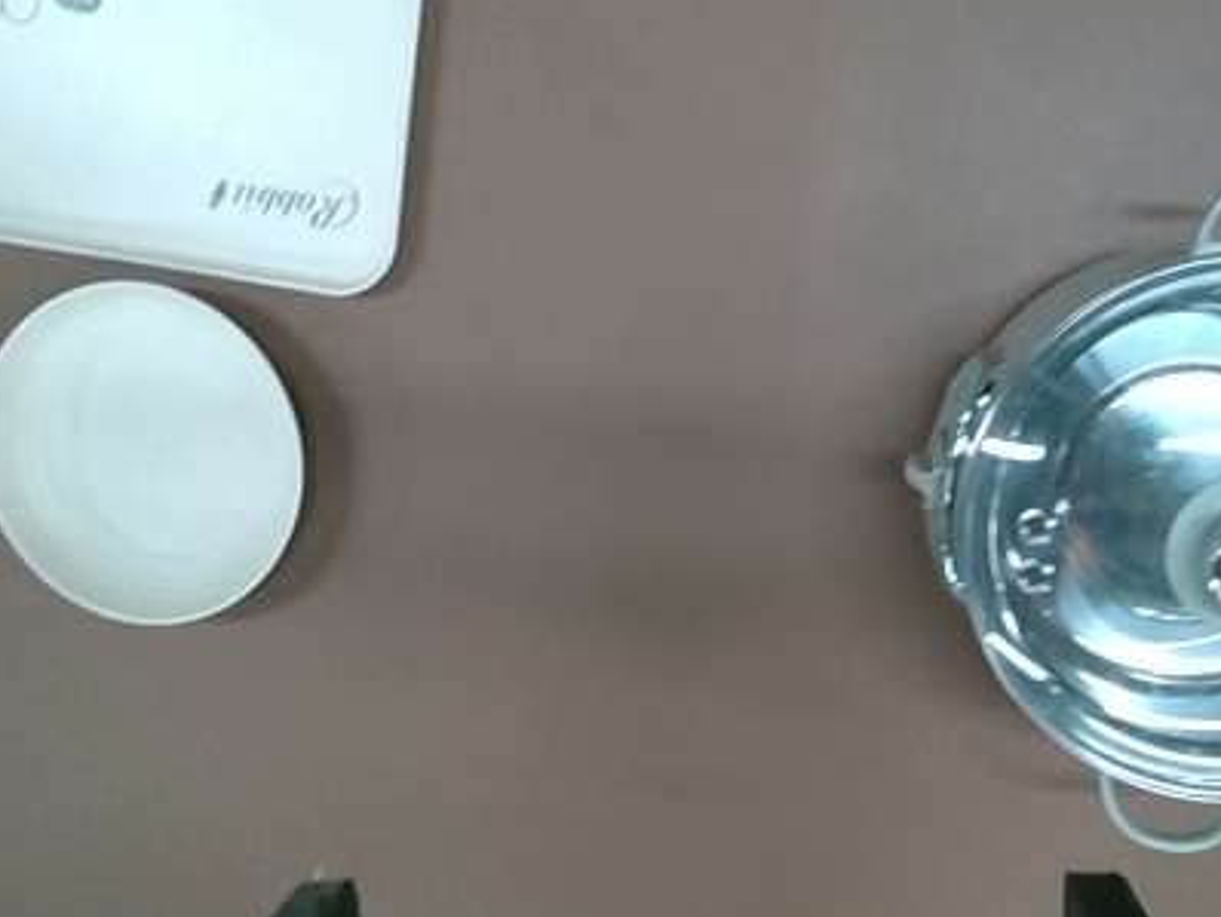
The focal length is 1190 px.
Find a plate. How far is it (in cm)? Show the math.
Position in the image: (133, 427)
Opposite edges: (16, 329), (262, 574)
Size in the image = √((262 − 16)² + (574 − 329)²) = 347 px
Actual size ≈ 19.7 cm
Distance from the camera = focal length × actual size / size in the image = 1190 × 19.7 / 347 = 67.6 cm
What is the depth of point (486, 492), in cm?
68.8
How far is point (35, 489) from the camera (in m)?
0.701
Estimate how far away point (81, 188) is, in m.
0.678
